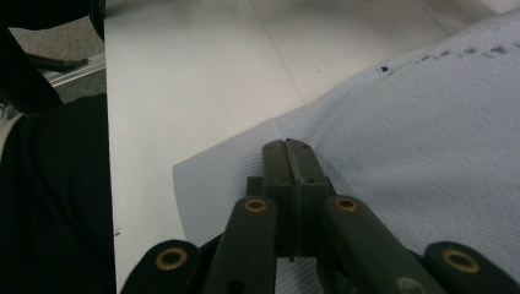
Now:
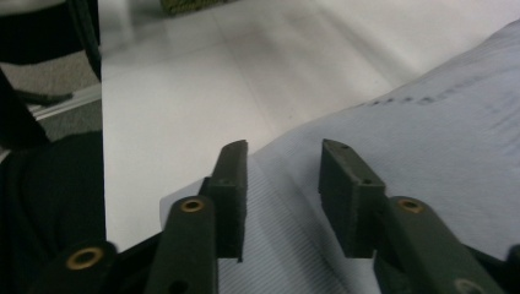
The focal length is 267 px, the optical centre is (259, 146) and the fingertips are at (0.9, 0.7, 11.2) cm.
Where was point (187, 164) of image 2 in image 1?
[199, 126]
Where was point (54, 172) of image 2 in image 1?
[65, 134]
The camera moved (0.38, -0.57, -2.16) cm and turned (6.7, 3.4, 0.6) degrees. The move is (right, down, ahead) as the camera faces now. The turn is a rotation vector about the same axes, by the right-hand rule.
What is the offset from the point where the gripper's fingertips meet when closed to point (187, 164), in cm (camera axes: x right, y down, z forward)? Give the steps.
Match in image 1: (199, 126)
Lens distortion: small
Without the rotation = (199, 126) rotated by (-6.7, -3.4, -0.6) degrees = (182, 158)
Parallax in y = 158 - 164 = -6 px, too small to triangulate
Depth by eye ≈ 16.8 cm
Right of the camera = (x - centre x) × depth / focal length = (187 - 259) × 16.8 / 267 = -4.5 cm
Down from the camera = (y - centre y) × depth / focal length = (164 - 146) × 16.8 / 267 = 1.1 cm
From the fingertips = (right, down, depth) - fingertips = (-4.5, 1.1, 16.8) - (0.9, 0.7, 11.2) = (-5.4, 0.4, 5.6) cm
Between the fingers? no
